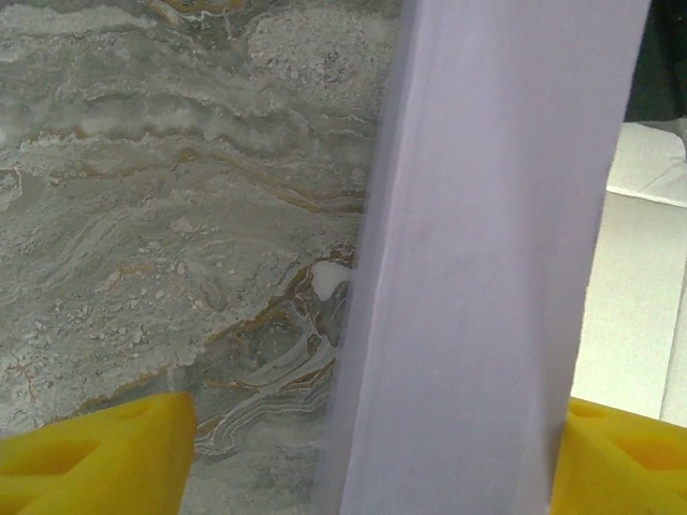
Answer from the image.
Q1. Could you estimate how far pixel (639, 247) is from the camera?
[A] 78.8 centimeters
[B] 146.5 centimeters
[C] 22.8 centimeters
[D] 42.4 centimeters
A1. C

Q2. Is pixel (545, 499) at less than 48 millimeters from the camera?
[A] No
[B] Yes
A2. A

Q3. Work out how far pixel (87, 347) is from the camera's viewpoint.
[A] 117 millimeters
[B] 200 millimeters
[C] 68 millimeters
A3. B

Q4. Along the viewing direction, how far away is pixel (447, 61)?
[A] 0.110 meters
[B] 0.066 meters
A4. B

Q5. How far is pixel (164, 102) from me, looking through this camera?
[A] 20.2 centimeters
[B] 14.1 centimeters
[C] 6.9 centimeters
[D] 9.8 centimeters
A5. A

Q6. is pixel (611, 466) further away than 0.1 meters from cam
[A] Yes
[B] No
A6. B

